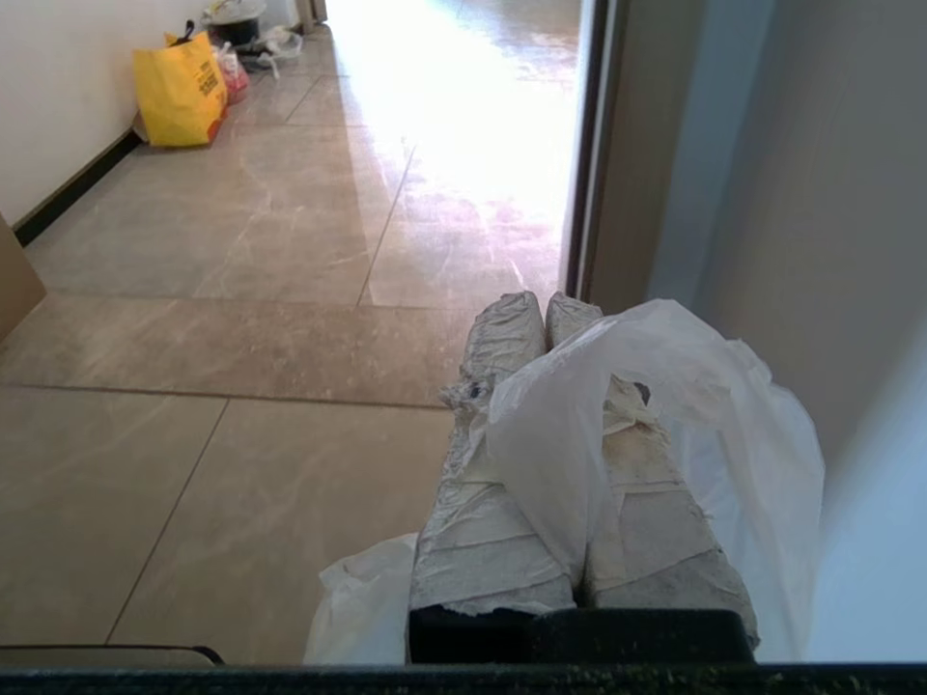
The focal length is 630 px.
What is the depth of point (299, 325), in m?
1.156
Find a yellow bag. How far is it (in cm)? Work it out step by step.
Pixel: (179, 80)
Edges: (139, 105), (224, 83)
Size in pixels = sqrt((224 - 139)^2 + (105 - 83)^2) = 88 px
True size: about 24.2 cm
Depth = focal length * true size / size in pixels = 630 * 24.2 / 88 = 173.2 cm
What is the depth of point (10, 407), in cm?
100.6
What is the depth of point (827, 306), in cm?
48.6
